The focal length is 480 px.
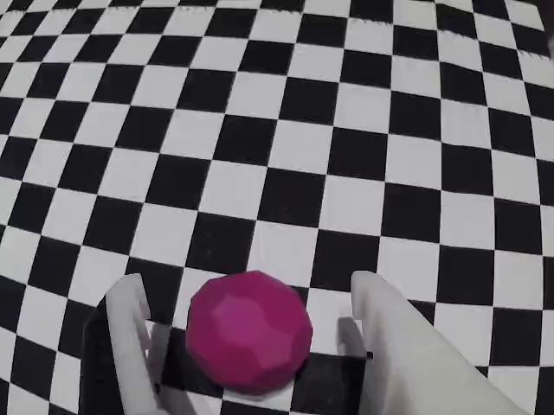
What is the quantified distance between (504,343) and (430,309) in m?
0.03

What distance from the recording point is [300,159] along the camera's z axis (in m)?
0.16

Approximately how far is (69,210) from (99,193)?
1.4 cm

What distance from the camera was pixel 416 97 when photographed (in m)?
0.18

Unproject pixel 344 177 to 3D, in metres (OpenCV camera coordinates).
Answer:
(0.011, -0.009, 0.161)

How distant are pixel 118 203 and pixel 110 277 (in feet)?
0.09

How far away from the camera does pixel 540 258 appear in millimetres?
150

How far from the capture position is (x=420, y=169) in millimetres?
163

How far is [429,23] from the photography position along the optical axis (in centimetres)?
19.6

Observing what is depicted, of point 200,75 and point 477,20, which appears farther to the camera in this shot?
point 477,20

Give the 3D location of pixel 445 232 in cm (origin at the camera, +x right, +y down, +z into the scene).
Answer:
(4.5, 0.9, 15.4)

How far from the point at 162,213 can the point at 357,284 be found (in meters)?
0.08

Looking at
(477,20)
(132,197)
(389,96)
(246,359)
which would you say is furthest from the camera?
(477,20)

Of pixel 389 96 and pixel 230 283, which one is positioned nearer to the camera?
pixel 230 283

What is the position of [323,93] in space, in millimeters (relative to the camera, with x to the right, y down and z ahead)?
(4, -42, 176)

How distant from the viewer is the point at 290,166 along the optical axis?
16.2 centimetres

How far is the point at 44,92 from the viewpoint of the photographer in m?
0.17

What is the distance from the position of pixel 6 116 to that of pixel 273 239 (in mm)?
138

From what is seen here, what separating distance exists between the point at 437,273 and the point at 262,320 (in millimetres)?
64

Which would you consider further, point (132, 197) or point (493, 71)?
point (493, 71)

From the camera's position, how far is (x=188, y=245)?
0.490ft

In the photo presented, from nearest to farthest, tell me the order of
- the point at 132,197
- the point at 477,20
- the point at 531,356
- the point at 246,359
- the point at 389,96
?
1. the point at 246,359
2. the point at 531,356
3. the point at 132,197
4. the point at 389,96
5. the point at 477,20

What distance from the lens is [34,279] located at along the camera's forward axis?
0.462ft
